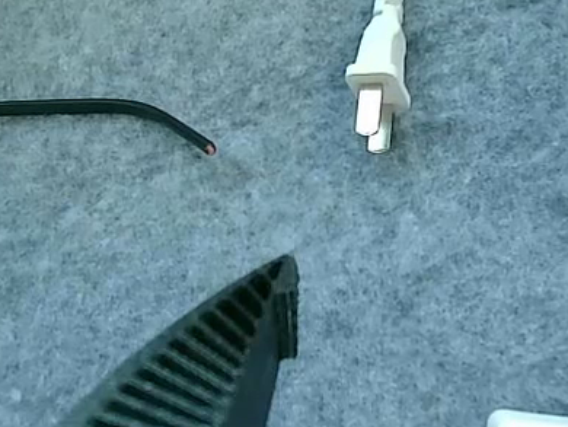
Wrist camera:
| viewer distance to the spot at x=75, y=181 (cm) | 21.7 |
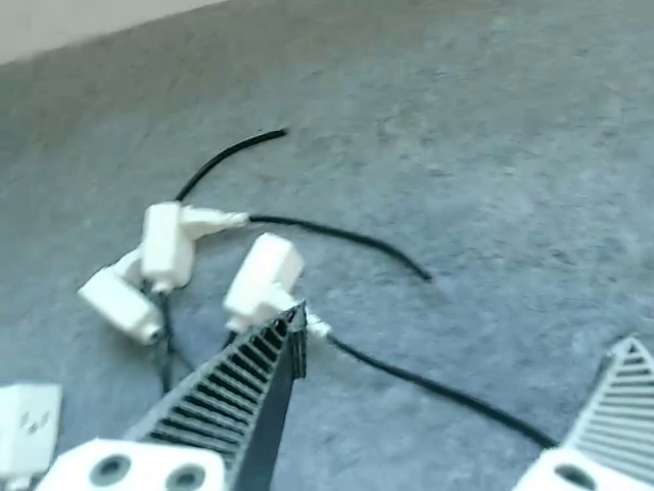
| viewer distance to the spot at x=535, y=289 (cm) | 23.5 |
